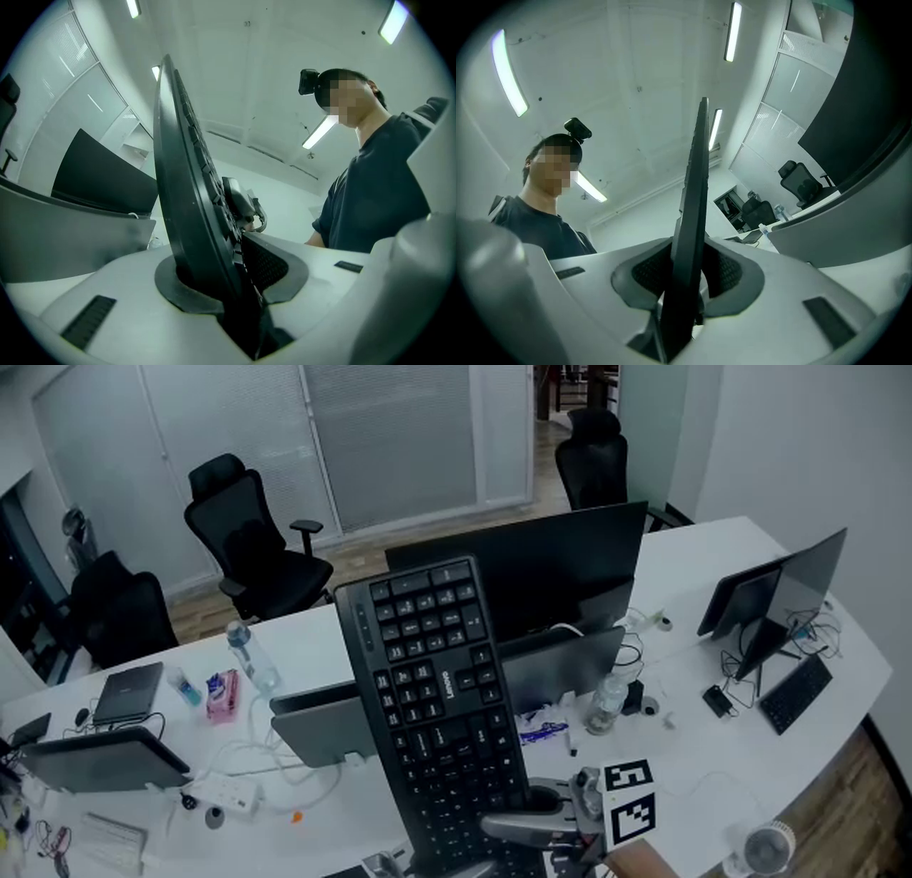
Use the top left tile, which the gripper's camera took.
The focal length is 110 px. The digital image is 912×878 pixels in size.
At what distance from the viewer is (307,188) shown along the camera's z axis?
10.083ft

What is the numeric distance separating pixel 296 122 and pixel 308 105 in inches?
19.64

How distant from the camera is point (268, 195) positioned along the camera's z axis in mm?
2841

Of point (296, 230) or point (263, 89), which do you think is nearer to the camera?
point (263, 89)

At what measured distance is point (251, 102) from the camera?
2077 millimetres

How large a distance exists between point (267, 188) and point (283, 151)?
1.309m

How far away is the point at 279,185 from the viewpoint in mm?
2977

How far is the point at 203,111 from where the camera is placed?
2703 mm

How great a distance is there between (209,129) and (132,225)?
3573mm

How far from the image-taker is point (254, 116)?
2.398 m

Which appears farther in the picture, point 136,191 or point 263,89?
point 263,89

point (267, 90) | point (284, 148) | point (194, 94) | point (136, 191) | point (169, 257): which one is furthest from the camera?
point (284, 148)

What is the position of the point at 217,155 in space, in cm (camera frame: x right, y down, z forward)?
(-31.9, -82.1, 314.7)

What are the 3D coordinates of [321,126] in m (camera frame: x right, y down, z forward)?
(1.679, -0.999, 1.468)

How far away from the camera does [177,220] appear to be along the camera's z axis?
0.051 meters

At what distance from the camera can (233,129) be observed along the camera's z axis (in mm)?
3017

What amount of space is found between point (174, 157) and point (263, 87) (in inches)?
101.96

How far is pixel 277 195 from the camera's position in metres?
2.873

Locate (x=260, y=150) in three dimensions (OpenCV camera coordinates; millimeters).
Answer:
(1032, -1023, 3317)

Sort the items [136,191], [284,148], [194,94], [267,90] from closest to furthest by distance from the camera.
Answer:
[136,191] → [267,90] → [194,94] → [284,148]

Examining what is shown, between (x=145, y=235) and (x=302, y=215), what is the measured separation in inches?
139.44

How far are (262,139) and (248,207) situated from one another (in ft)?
10.686

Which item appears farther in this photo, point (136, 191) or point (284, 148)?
point (284, 148)
